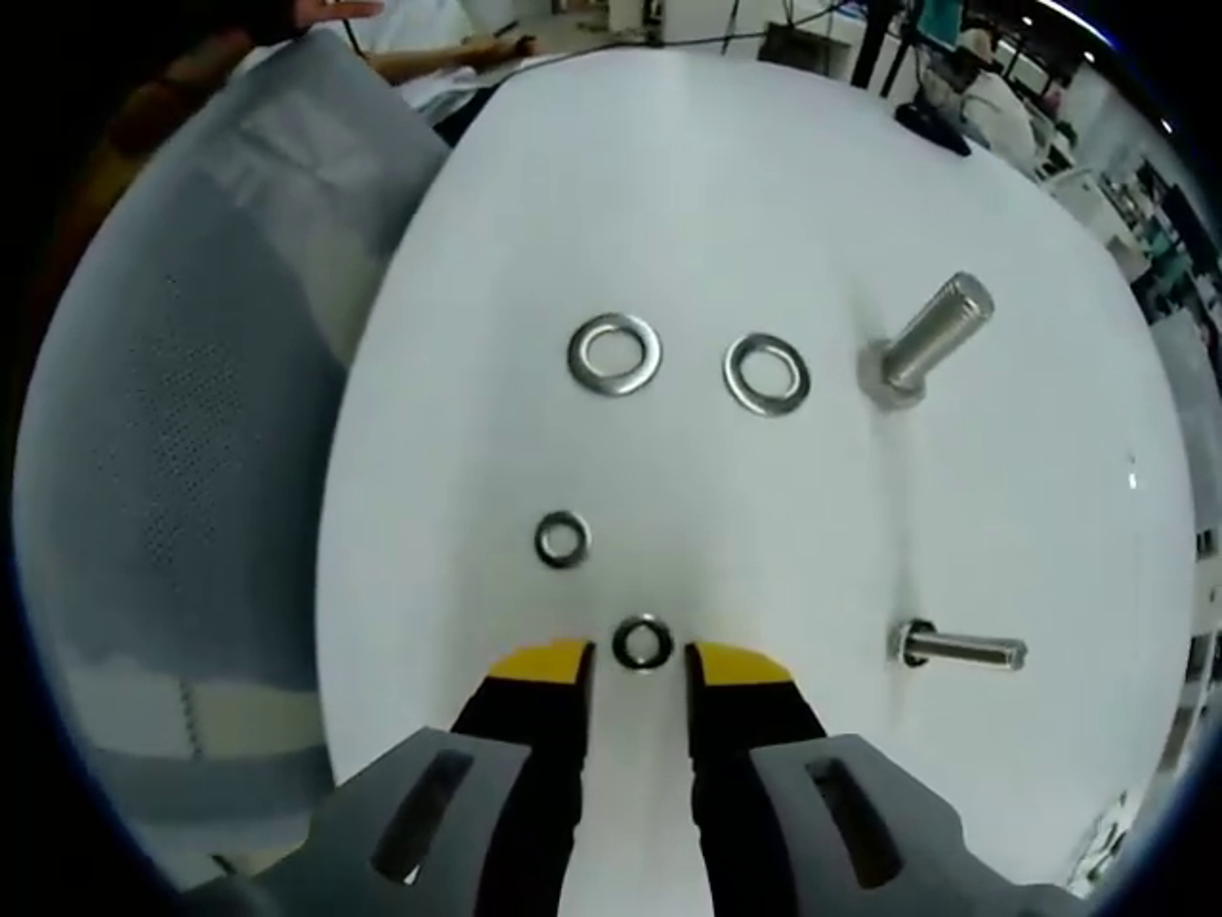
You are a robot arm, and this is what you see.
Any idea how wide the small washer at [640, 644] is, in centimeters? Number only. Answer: 2.0
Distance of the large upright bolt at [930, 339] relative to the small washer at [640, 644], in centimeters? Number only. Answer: 14.5
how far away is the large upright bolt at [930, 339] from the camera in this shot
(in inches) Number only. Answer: 4.2
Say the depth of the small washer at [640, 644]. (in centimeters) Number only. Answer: 12.3
